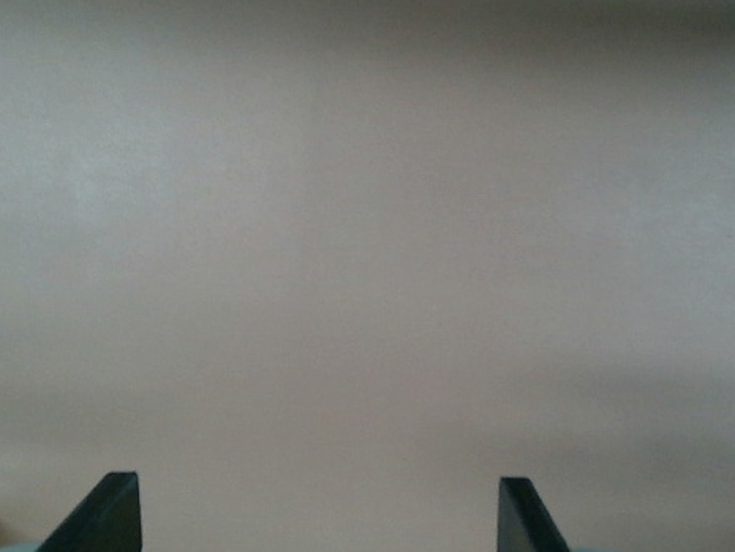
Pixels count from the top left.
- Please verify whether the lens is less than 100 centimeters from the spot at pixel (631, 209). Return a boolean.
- True
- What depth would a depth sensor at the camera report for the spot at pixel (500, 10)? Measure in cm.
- 52.7 centimeters.
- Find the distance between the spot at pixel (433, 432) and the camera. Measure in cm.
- 54.7 centimeters.
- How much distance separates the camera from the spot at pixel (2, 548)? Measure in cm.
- 55.9 centimeters.
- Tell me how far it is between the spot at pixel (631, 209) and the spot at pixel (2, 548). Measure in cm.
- 64.6 centimeters.
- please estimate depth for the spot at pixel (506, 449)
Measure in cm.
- 54.6 centimeters.
